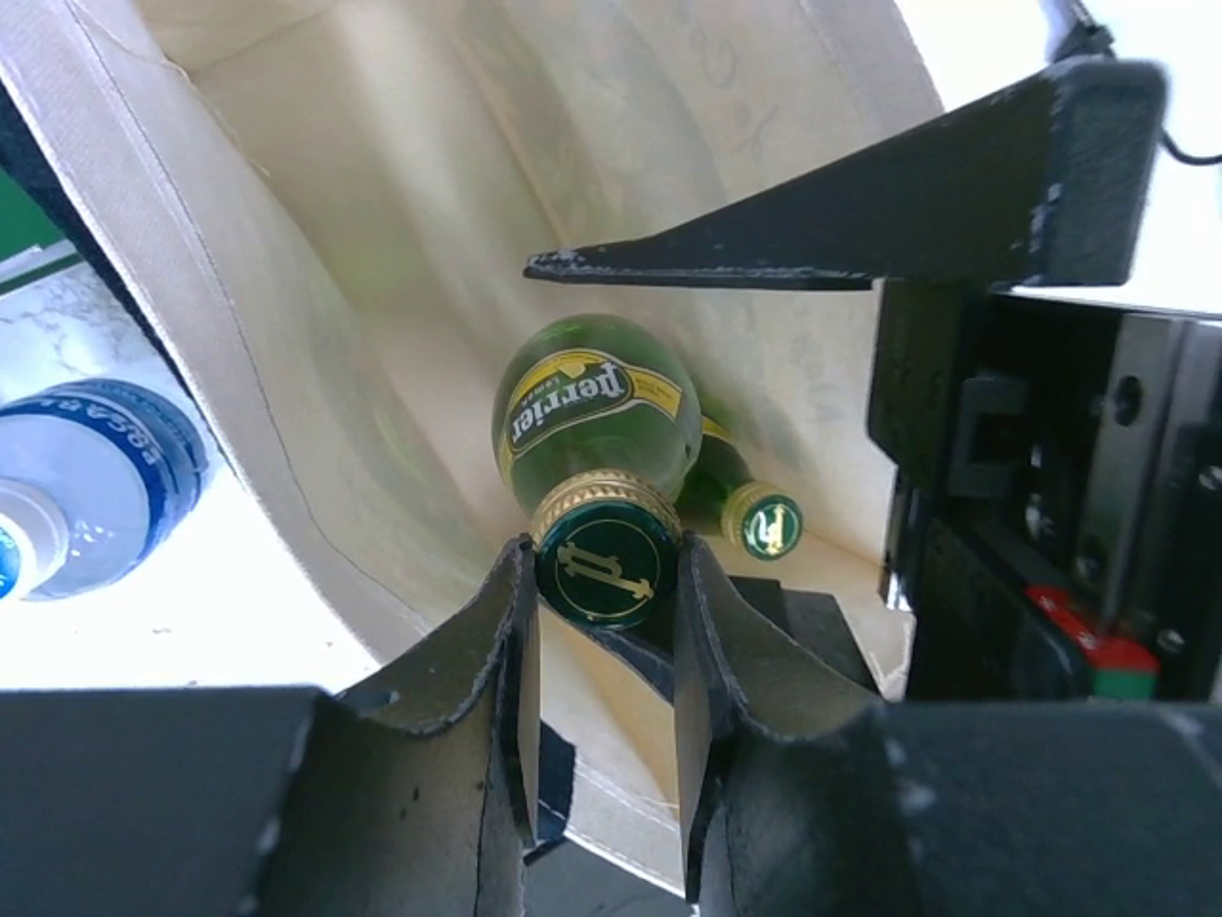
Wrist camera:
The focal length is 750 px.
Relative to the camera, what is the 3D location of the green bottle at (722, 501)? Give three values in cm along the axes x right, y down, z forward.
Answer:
(3.8, 1.5, 28.6)
